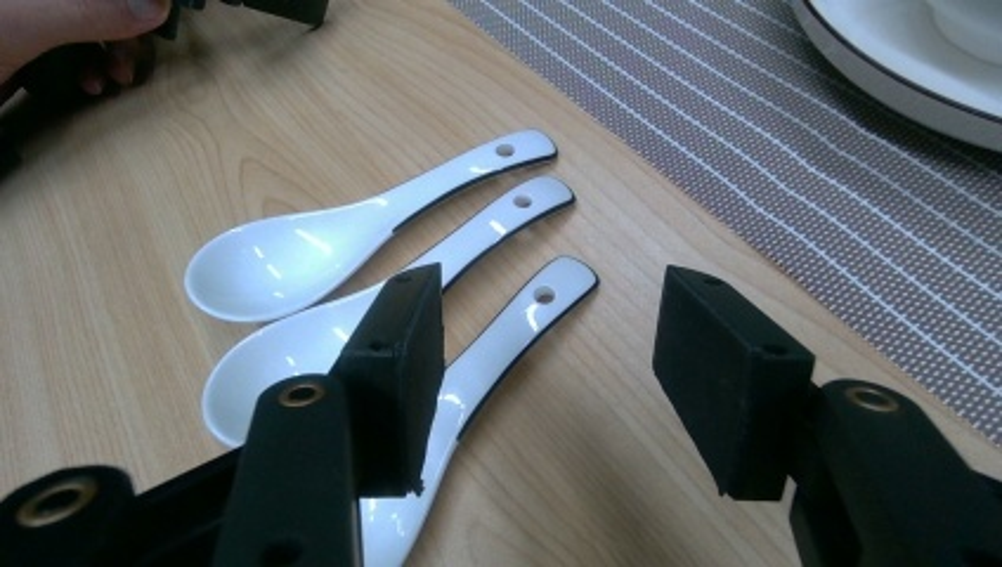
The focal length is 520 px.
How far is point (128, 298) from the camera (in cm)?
19.8
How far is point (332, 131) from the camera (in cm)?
22.2
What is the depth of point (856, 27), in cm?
19.1
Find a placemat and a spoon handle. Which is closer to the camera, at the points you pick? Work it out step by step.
Placemat: pixel (861, 197), depth: about 17.0 cm
Spoon handle: pixel (521, 147), depth: about 19.2 cm
Comparison: 17.0 < 19.2
Answer: placemat
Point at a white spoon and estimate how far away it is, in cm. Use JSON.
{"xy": [272, 265], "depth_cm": 17.8}
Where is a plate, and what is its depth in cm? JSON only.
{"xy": [882, 41], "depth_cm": 18.8}
